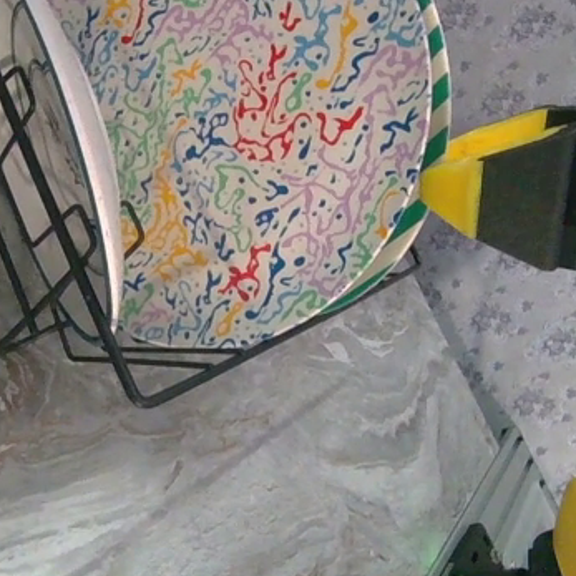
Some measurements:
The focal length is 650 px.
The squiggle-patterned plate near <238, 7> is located three hundred one millimetres from the end effector's fingertips.
